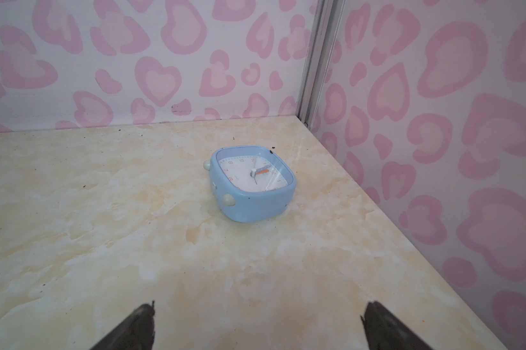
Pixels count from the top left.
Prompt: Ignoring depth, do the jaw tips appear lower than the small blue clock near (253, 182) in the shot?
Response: Yes

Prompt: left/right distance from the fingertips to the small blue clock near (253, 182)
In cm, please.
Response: Left 0.4 cm

